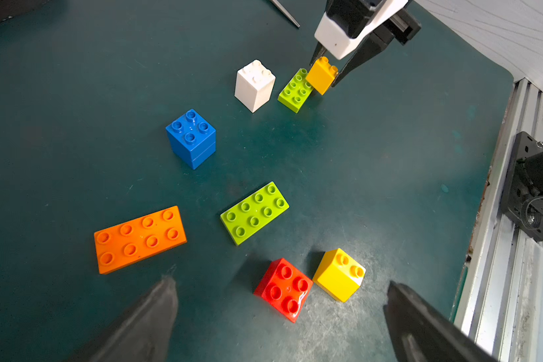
After turning this image a quarter turn counterclockwise, is the white brick at (x=255, y=79) above or below the orange brick at (x=144, y=236)?
=> Above.
Would a hand coming straight in from the left edge of the frame pass the yellow brick at (x=339, y=275)'s horizontal position before reaching the orange brick at (x=144, y=236)'s?
=> No.
If the white brick at (x=255, y=79) tows the yellow brick at (x=339, y=275) behind it, which way is the pair heading in the image, right or left?
=> Left.
Treating the image as a 2D array with row 0 at the bottom, is the white brick at (x=255, y=79) in a lower-numbered row than the orange brick at (x=144, y=236)?
=> No.
